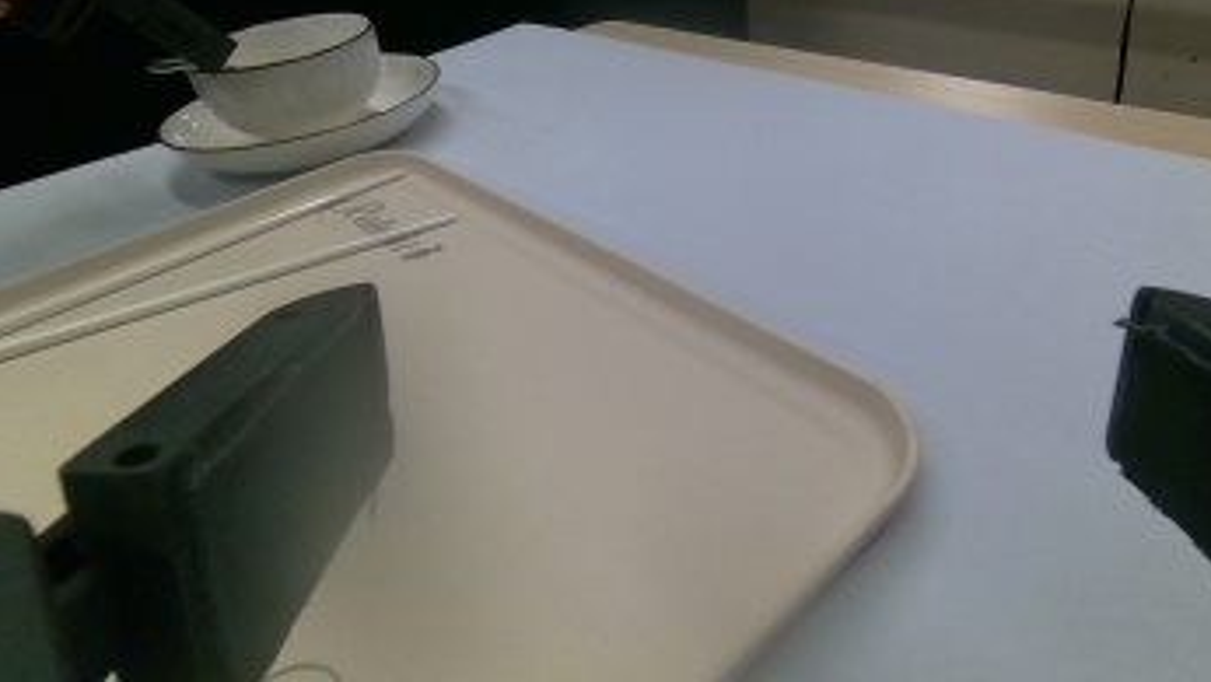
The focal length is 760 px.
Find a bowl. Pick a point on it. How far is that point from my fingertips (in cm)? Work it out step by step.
Where the fingertips would meet: at (738, 306), depth: about 11.2 cm
Bowl: at (288, 89), depth: about 44.4 cm
Forward = object depth - fingertip depth = 44.4 - 11.2 = 33.2 cm
Right of the fingertips: about -23.7 cm
Down from the fingertips: about -10.8 cm
Total distance = sqrt(forward^2 + right^2 + down^2) = sqrt(33.2^2 + (-23.7)^2 + (-10.8)^2) = 42.2 cm
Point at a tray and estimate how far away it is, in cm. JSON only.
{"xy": [649, 470], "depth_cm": 23.2}
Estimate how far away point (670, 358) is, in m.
0.274
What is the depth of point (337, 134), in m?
0.452
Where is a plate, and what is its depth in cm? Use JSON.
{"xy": [232, 152], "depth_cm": 44.5}
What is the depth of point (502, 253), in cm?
35.1
